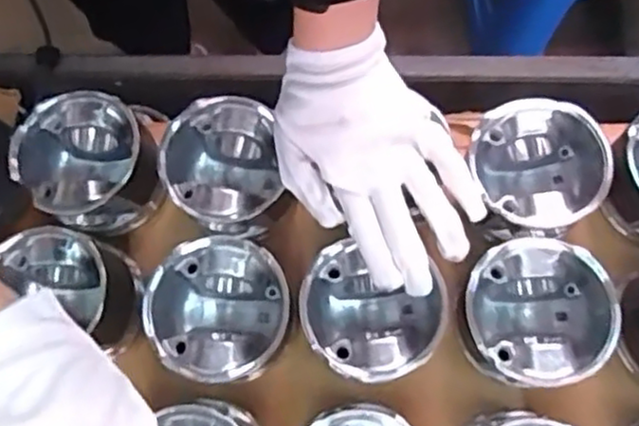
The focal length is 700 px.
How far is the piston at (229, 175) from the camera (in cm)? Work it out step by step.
Edges: (221, 96), (221, 233)
True size ~ 10.2 cm
Apparent size = 233 - 96 = 137 px
Depth = focal length * true size / apparent size = 700 * 10.2 / 137 = 52.1 cm
